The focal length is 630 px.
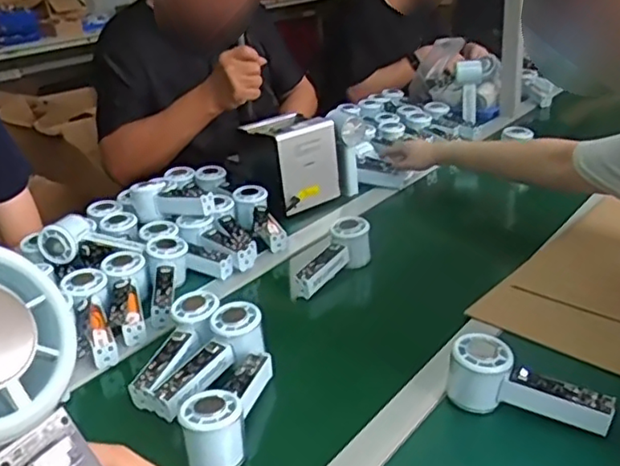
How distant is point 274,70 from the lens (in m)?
1.46

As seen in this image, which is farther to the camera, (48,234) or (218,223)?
(218,223)

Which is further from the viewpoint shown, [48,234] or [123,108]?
[123,108]

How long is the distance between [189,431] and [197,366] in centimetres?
11.9

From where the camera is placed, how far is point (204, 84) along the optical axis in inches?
43.94

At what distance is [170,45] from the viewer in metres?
1.25

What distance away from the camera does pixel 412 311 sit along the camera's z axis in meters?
1.17

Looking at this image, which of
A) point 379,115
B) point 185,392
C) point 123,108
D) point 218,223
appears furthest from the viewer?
point 379,115

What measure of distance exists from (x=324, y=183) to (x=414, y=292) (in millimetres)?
274

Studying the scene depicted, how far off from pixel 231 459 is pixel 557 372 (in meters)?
0.36

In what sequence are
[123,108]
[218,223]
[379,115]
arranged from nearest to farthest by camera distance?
[218,223] → [123,108] → [379,115]

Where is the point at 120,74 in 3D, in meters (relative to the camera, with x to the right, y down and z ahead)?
(-0.362, -0.302, 1.199)

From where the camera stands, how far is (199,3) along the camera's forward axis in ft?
3.99

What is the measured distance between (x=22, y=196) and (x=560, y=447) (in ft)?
3.00

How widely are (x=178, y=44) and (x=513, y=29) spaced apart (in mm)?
700

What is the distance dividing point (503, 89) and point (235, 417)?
126.1cm

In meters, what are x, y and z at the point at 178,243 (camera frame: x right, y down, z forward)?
(-0.182, 0.015, 0.870)

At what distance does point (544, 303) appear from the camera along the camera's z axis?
0.79 metres

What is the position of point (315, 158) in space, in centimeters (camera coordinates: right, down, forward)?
(0.9, -12.2, 103.2)

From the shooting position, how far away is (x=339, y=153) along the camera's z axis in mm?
1074

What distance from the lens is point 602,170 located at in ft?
2.75

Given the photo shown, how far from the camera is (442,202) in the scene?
1254 mm
